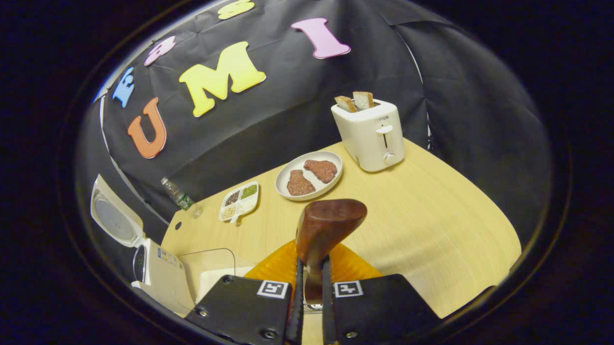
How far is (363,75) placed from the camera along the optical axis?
0.56 meters

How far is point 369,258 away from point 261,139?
0.62 meters

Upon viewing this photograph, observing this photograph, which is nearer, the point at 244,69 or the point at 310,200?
the point at 310,200

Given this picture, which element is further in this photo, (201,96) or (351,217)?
(201,96)

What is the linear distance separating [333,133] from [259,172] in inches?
15.46

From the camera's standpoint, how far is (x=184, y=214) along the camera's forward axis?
601 millimetres

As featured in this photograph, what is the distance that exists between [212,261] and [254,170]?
48.8 cm

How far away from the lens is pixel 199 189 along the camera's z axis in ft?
2.26

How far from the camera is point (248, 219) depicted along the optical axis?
406 millimetres

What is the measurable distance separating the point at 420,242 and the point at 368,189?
0.585 ft

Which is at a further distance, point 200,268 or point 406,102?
point 406,102

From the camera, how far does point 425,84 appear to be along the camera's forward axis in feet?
1.73

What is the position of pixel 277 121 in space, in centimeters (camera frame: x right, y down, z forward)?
(-12.3, -24.0, 62.1)

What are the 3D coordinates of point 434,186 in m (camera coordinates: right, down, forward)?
(0.268, 0.031, 0.254)

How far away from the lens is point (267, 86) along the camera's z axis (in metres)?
0.55

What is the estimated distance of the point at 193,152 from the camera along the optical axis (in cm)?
60.7

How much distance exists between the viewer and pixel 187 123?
0.55 metres

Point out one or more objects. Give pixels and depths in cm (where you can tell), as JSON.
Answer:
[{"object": "water bottle", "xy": [176, 193]}, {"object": "toaster", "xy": [371, 133], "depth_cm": 30.2}, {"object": "wooden spoon", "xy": [326, 227], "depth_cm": 7.0}]
